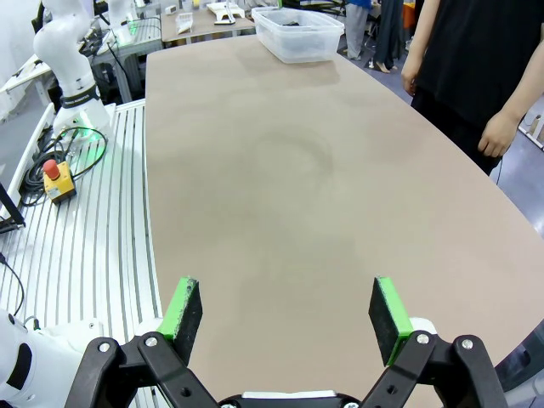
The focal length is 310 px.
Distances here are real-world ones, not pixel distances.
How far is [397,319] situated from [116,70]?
85.06 inches

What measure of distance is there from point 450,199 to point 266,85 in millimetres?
501

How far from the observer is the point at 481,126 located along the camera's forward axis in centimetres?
68.5

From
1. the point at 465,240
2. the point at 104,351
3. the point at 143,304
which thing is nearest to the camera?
the point at 104,351

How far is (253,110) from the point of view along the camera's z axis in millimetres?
630

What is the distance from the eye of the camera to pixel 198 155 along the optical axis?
52.8 cm

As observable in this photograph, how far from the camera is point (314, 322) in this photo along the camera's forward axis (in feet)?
1.07

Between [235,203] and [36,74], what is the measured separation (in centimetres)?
187.2

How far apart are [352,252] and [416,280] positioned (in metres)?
0.09

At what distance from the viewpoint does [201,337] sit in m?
0.32

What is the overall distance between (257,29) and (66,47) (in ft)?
2.01

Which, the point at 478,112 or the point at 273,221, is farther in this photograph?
the point at 478,112

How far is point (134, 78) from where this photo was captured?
1.99 m

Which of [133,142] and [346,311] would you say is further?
[133,142]

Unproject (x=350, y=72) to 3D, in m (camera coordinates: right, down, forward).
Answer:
(0.219, -0.394, 0.785)

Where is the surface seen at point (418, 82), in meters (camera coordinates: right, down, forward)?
(0.457, -0.408, 0.830)

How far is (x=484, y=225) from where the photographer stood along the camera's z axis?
0.42 m

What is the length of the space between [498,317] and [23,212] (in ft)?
3.40

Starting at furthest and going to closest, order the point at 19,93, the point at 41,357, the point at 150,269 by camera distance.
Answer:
the point at 19,93 > the point at 150,269 > the point at 41,357

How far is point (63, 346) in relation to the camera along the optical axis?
1.221ft

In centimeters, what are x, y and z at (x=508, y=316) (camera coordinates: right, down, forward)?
(32.0, 14.1, 31.1)

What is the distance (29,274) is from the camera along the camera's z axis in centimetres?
51.6

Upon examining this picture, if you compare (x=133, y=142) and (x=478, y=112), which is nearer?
(x=478, y=112)
